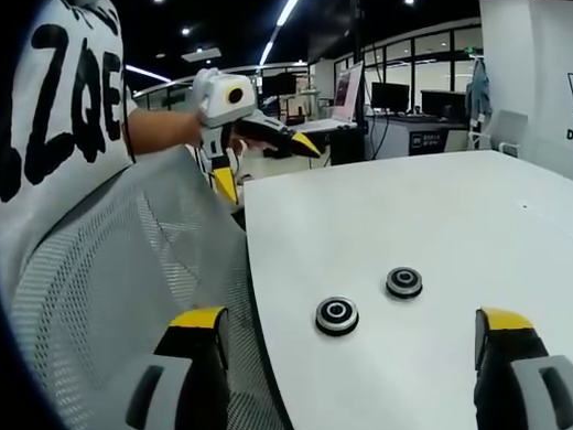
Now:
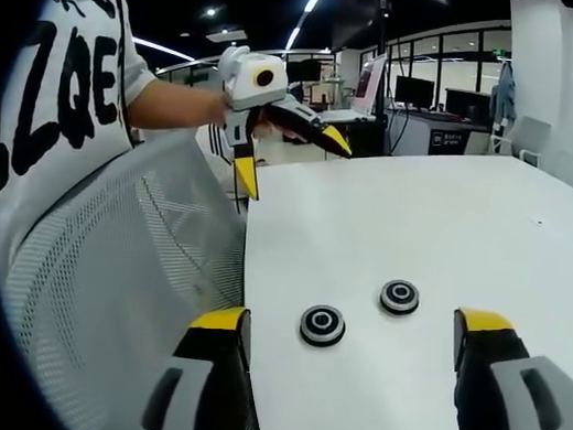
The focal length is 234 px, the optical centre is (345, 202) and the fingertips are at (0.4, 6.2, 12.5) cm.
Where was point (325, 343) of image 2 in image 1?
[341, 331]
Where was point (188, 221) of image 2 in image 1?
[188, 233]
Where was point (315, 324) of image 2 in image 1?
[330, 314]
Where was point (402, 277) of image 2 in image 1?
[404, 264]
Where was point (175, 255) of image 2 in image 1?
[176, 267]
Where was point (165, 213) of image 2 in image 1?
[166, 226]
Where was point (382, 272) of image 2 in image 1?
[384, 262]
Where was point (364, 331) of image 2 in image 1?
[374, 317]
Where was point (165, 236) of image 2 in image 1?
[167, 249]
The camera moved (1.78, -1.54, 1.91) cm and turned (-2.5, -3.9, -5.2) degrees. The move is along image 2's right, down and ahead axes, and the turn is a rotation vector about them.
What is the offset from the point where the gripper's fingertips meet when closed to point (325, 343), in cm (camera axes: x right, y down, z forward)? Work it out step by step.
In image 1: (341, 331)
Lens distortion: too large to triangulate
Estimated depth ~ 18.7 cm
Right of the camera ~ -1.9 cm
Down from the camera ~ 13.0 cm
Offset = (right, down, depth) - fingertips = (-1.9, 13.0, 18.7) - (0.4, 6.2, 12.5) = (-2.3, 6.8, 6.2) cm
Would the fingertips close on that exact spot? no
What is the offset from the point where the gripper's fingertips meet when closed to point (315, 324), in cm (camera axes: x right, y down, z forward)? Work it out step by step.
In image 1: (330, 314)
Lens distortion: too large to triangulate
Estimated depth ~ 19.6 cm
Right of the camera ~ -2.8 cm
Down from the camera ~ 11.4 cm
Offset = (right, down, depth) - fingertips = (-2.8, 11.4, 19.6) - (0.4, 6.2, 12.5) = (-3.2, 5.2, 7.1) cm
Would the fingertips close on that exact spot? no
